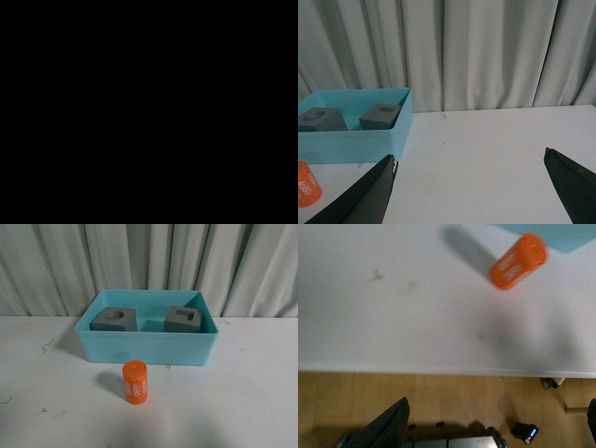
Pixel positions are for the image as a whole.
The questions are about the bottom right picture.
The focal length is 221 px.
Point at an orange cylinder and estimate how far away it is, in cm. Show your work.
Position in the image: (518, 260)
Edges: (496, 286), (543, 240)
Apparent span = √((543 - 496)² + (286 - 240)²) = 66 px
True span ≈ 8.8 cm
Distance = focal length × true span / apparent span = 221 × 8.8 / 66 = 29.5 cm
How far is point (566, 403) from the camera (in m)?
1.32
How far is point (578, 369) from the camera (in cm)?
38.7
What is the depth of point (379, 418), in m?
0.08
